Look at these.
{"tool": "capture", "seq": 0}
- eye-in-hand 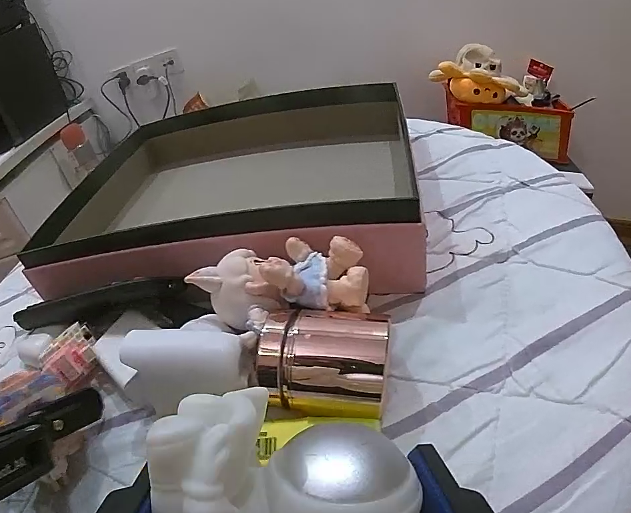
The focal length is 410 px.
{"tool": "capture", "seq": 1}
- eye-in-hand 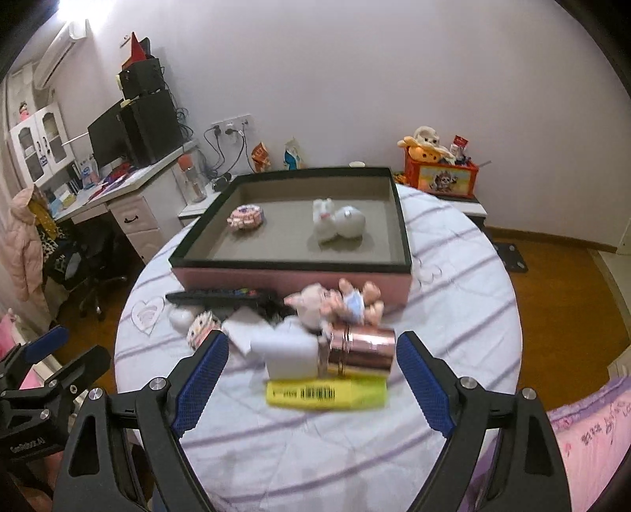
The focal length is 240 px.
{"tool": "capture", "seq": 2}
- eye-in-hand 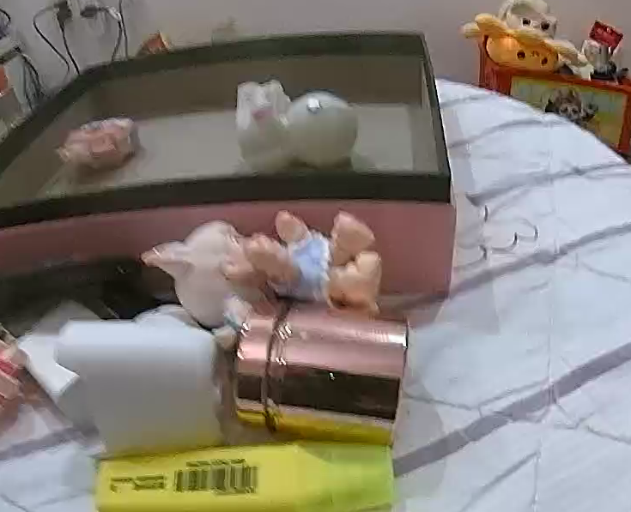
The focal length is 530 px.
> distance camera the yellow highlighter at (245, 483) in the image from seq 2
I'd say 0.153 m.
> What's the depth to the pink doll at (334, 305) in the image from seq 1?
Depth: 0.200 m.
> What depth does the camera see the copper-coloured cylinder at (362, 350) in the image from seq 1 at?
Somewhere near 0.180 m.
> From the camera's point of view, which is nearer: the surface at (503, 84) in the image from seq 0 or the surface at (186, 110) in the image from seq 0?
The surface at (503, 84) in the image from seq 0 is closer to the camera.
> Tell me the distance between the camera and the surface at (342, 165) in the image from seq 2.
Close to 0.323 m.
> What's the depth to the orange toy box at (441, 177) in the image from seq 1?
Estimated at 0.905 m.
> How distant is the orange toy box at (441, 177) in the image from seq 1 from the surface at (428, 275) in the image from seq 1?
It comes to 0.878 m.
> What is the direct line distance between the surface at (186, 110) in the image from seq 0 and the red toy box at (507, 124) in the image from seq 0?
Approximately 0.892 m.
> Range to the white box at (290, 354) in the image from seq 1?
The depth is 0.186 m.
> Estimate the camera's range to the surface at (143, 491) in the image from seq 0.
Depth: 0.078 m.
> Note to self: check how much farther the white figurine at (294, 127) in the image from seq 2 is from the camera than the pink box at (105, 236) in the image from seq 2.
0.063 m.
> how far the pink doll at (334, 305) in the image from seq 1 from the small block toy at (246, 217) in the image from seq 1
Roughly 0.229 m in a straight line.
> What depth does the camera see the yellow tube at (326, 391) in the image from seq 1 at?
It's roughly 0.183 m from the lens.
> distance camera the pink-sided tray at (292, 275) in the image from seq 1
I'd estimate 0.242 m.
